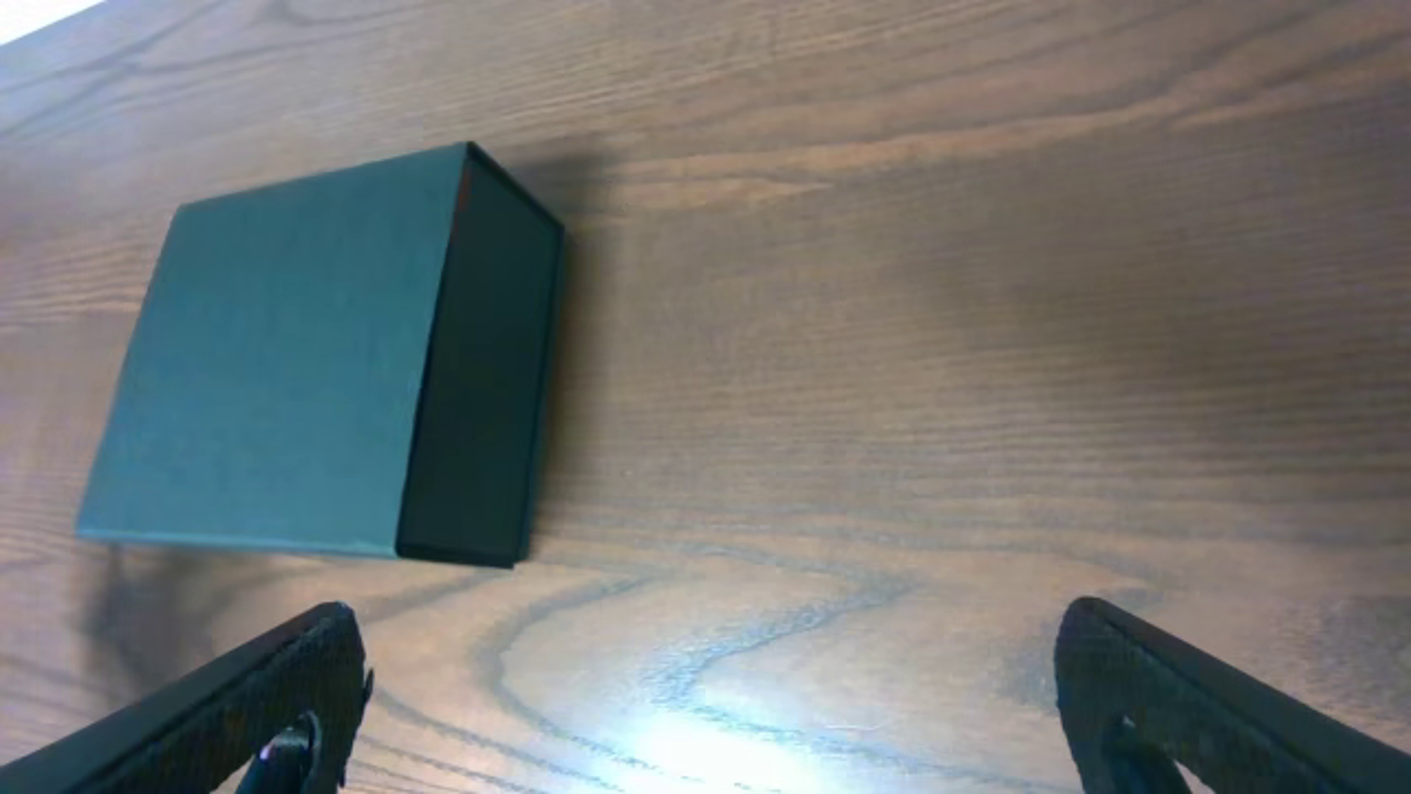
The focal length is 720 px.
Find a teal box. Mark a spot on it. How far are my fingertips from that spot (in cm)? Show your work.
Where the fingertips would meet: at (697, 656), depth ≈ 9.5 cm
Teal box: at (325, 422), depth ≈ 29.5 cm
Ahead = object depth − fingertip depth = 29.5 − 9.5 = 20.0 cm
Right of the fingertips ≈ -15.4 cm
Down from the fingertips ≈ -2.3 cm
Distance = √(ahead² + right² + down²) = √(20.0² + (-15.4)² + (-2.3)²) = 25.3 cm
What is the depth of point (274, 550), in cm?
28.7
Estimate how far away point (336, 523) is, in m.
0.276
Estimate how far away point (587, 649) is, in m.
0.319
